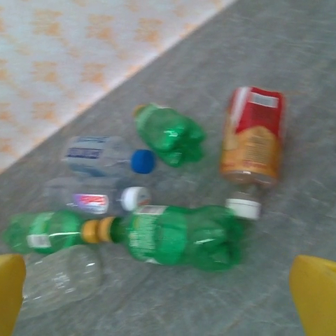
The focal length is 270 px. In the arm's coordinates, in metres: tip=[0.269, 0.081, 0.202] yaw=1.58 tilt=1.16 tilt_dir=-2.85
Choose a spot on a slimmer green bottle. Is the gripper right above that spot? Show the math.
Slimmer green bottle: at (43, 231)
Where the gripper would land: (282, 321)
Offset right in the picture ≈ -0.259 m
Offset up in the picture ≈ 0.113 m
Picture right, in the arm's axes = (cos(yaw), sin(yaw)) = (cos(1.58), sin(1.58)) = (-0.009, 1.000)
Picture up, in the arm's axes = (-sin(yaw), cos(yaw)) = (-1.000, -0.009)
Move = offset right × picture right + offset up × picture up = -0.259 × (-0.009, 1.000) + 0.113 × (-1.000, -0.009) = (-0.111, -0.260) m
Goal = tip + move = (0.269, 0.081) + (-0.111, -0.260) = (0.158, -0.179) m
Length of the move = √((-0.111)² + (-0.260)²) = 0.283 m
Lined up (within 0.02 m)? 0.283 ≥ 0.02, so no
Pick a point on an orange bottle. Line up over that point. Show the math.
Orange bottle: at (252, 140)
Where the gripper would land: (282, 321)
Offset right in the picture ≈ 0.021 m, ignoring height (the point only appears left of the landing spot because of the viewpoint)
Offset up in the picture ≈ 0.147 m
Picture right, in the arm's axes = (cos(yaw), sin(yaw)) = (cos(1.58), sin(1.58)) = (-0.009, 1.000)
Picture up, in the arm's axes = (-sin(yaw), cos(yaw)) = (-1.000, -0.009)
Move = offset right × picture right + offset up × picture up = 0.021 × (-0.009, 1.000) + 0.147 × (-1.000, -0.009) = (-0.147, 0.020) m
Goal = tip + move = (0.269, 0.081) + (-0.147, 0.020) = (0.122, 0.101) m
Length of the move = √((-0.147)² + 0.020²) = 0.148 m
Lined up already (within 0.02 m)? 0.148 ≥ 0.02, so no
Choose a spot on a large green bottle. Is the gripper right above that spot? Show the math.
Large green bottle: at (183, 238)
Where the gripper would land: (282, 321)
Offset right in the picture ≈ -0.058 m
Offset up in the picture ≈ 0.066 m
Picture right, in the arm's axes = (cos(yaw), sin(yaw)) = (cos(1.58), sin(1.58)) = (-0.009, 1.000)
Picture up, in the arm's axes = (-sin(yaw), cos(yaw)) = (-1.000, -0.009)
Move = offset right × picture right + offset up × picture up = -0.058 × (-0.009, 1.000) + 0.066 × (-1.000, -0.009) = (-0.065, -0.059) m
Goal = tip + move = (0.269, 0.081) + (-0.065, -0.059) = (0.204, 0.022) m
Length of the move = √((-0.065)² + (-0.059)²) = 0.088 m
Lined up (within 0.02 m)? 0.088 ≥ 0.02, so no
